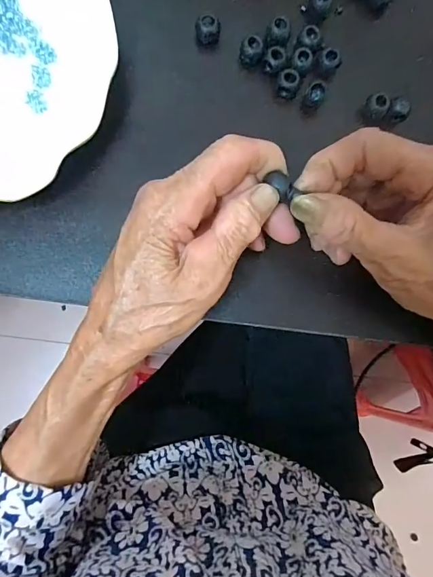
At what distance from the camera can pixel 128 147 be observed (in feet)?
0.849

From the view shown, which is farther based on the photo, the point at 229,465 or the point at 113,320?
the point at 229,465

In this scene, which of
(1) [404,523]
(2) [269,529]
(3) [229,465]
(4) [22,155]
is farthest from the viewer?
(1) [404,523]

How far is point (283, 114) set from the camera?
0.879 ft

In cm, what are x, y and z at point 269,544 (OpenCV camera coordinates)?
(3.6, 17.5, 26.9)

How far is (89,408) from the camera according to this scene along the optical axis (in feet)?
0.719

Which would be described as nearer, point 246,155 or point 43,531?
point 246,155

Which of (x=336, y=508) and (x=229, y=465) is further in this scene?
(x=229, y=465)

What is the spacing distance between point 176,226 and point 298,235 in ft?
0.247

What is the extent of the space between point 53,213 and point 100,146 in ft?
0.172

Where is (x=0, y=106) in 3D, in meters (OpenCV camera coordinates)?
(-0.133, -0.112, 0.243)

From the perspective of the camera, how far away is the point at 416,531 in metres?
0.928

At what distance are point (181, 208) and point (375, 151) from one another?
9.7cm

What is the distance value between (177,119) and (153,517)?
0.276 metres

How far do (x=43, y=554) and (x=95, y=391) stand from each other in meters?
0.125

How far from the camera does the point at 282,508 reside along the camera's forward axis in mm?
319

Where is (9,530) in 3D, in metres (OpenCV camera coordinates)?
(-0.119, 0.139, 0.227)

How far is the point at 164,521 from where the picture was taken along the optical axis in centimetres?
27.0

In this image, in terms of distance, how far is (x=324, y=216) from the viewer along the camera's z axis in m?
0.191

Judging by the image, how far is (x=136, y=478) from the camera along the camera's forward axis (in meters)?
0.343

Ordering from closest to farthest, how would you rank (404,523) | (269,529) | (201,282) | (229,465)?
(201,282) → (269,529) → (229,465) → (404,523)

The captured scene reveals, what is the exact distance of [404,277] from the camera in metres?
0.191

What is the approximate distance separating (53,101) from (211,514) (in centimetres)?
31.8
